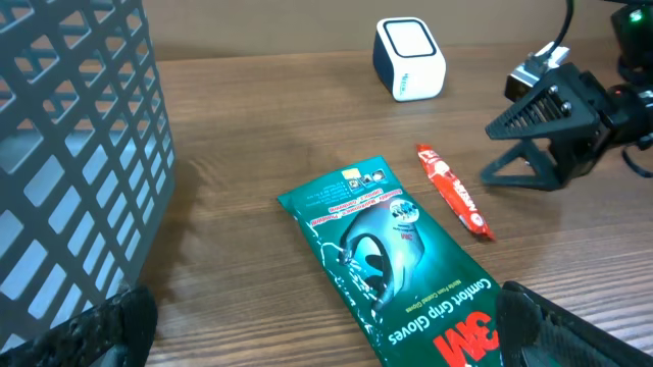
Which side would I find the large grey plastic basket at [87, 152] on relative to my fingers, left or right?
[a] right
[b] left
[b]
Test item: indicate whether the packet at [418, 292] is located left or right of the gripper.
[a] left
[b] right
[b]
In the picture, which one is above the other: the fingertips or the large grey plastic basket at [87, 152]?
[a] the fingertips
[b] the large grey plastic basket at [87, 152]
[b]
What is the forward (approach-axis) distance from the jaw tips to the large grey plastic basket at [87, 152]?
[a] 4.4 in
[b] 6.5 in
[a]
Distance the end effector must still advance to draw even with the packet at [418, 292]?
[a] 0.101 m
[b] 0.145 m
[b]
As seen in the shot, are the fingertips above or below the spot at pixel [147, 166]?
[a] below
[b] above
[a]
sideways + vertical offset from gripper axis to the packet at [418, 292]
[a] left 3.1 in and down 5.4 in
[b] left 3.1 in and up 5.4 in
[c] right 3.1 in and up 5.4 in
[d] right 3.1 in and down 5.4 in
[d]
